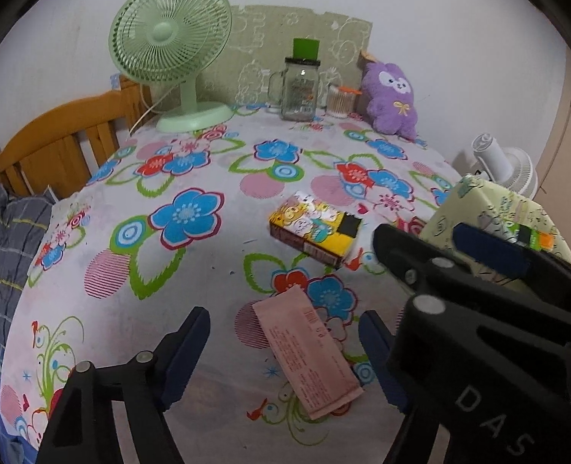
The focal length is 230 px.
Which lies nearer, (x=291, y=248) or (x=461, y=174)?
(x=291, y=248)

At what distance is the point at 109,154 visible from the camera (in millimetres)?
537

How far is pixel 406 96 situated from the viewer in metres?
0.436

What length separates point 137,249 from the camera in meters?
0.197

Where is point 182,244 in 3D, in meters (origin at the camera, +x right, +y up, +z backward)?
(-0.097, -0.011, -0.206)

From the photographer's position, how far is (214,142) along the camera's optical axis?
0.367 meters

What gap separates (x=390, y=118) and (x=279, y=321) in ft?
1.638

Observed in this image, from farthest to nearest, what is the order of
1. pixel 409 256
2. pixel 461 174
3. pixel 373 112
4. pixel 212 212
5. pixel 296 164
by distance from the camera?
pixel 461 174, pixel 373 112, pixel 296 164, pixel 212 212, pixel 409 256

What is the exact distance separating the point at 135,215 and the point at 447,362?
0.287 metres

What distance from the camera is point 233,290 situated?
17.7cm

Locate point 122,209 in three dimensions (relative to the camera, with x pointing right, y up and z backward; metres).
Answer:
(-0.199, 0.031, -0.236)

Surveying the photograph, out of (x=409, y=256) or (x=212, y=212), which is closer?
(x=409, y=256)

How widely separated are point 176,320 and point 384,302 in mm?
166

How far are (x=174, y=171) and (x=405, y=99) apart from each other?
513mm

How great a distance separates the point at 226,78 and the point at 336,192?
0.455 m

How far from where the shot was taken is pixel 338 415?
11.4cm

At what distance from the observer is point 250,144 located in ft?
1.189

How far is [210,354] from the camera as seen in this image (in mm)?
139

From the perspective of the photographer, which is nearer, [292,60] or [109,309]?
[109,309]

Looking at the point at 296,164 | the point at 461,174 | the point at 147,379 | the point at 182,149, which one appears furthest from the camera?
the point at 461,174

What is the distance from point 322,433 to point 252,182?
26.4 centimetres

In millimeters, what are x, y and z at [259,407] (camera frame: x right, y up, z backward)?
(-16, -110, -116)

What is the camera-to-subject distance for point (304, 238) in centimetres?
19.3
